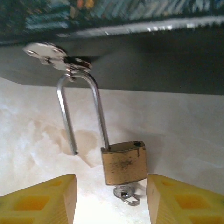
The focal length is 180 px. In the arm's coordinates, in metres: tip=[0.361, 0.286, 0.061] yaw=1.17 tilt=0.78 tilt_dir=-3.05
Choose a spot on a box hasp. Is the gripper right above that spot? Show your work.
Box hasp: at (50, 53)
Spot straight below the gripper: (130, 176)
Error right in the picture ≈ -0.019 m
Error up in the picture ≈ 0.063 m
Picture right, in the arm's axes = (cos(yaw), sin(yaw)) = (cos(1.17), sin(1.17)) = (0.390, 0.921)
Picture up, in the arm's axes = (-sin(yaw), cos(yaw)) = (-0.921, 0.390)
Move = error right × picture right + error up × picture up = -0.019 × (0.390, 0.921) + 0.063 × (-0.921, 0.390) = (-0.065, 0.007) m
Target = tip + move = (0.361, 0.286) + (-0.065, 0.007) = (0.296, 0.293) m
Length of the move = √((-0.065)² + 0.007²) = 0.065 m
Lined up (within 0.02 m)? 0.065 ≥ 0.02, so no
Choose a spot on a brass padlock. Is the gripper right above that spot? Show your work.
Brass padlock: at (123, 163)
Spot straight below the gripper: (130, 176)
Error right in the picture ≈ -0.003 m
Error up in the picture ≈ 0.010 m
Picture right, in the arm's axes = (cos(yaw), sin(yaw)) = (cos(1.17), sin(1.17)) = (0.390, 0.921)
Picture up, in the arm's axes = (-sin(yaw), cos(yaw)) = (-0.921, 0.390)
Move = error right × picture right + error up × picture up = -0.003 × (0.390, 0.921) + 0.010 × (-0.921, 0.390) = (-0.010, 0.001) m
Target = tip + move = (0.361, 0.286) + (-0.010, 0.001) = (0.351, 0.287) m
Length of the move = √((-0.010)² + 0.001²) = 0.010 m
Lined up (within 0.02 m)? 0.010 < 0.02, so yes
